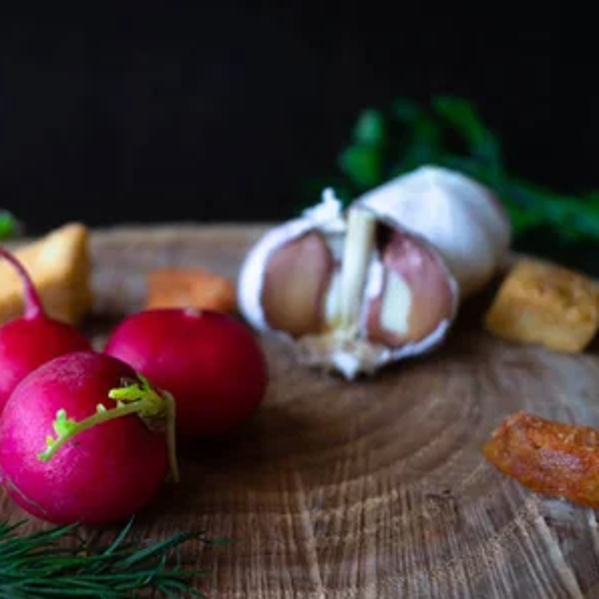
Point column 79, row 455 to the dried bread piece near column 563, row 461, how far? Reply in plain English.
Answer:
Approximately 8.2 centimetres.
Say the depth of the red radish near column 85, row 441. Reply in plain English.
Answer:
The depth is 23.5 centimetres.
How far does the green sprout on radish near column 125, row 407 lie from the point of view of this shot? Reply in plain English.
Answer:
Looks like 23.4 centimetres.
Q: distance between the green sprout on radish near column 125, row 407 and the red radish near column 85, row 441? Reply in plain English.
Answer:
About 0.8 centimetres.
Straight-line distance, point column 435, row 304 to point column 35, row 435? Reply in plain English.
Answer:
I get 9.6 centimetres.
What's the distance to the dried bread piece near column 563, row 461 from the camera position? Reply in plain English.
Answer:
The dried bread piece near column 563, row 461 sits about 25.1 centimetres away.
